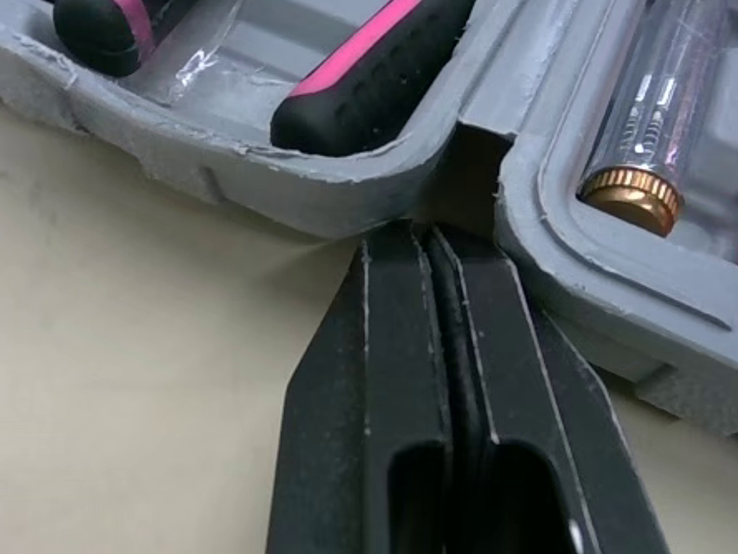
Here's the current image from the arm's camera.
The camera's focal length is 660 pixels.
Measured in 3D, the distance from the spot at [725, 543] to the spot at [77, 337] is 3.8 inches.
From the lens, the spot at [77, 337] is about 3.8 inches away.
The distance between the lens and the spot at [219, 536] is 3.3 inches.
Measured from the camera, the spot at [188, 126] is 3.3 inches away.
In the real scene, the spot at [188, 126] and the spot at [135, 67] are separated by 0.8 inches, point to point.
In this image, the depth of the spot at [135, 67] is roughly 3.7 inches.
